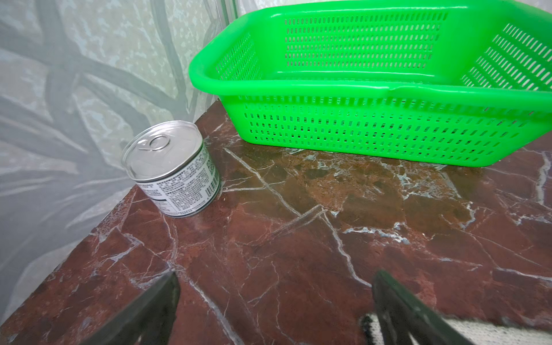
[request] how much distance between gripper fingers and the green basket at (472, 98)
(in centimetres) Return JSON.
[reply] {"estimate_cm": 17.0}
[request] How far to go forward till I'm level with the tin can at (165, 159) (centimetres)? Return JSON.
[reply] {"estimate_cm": 9.8}
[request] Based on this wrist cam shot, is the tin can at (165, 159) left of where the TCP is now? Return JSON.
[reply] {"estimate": true}
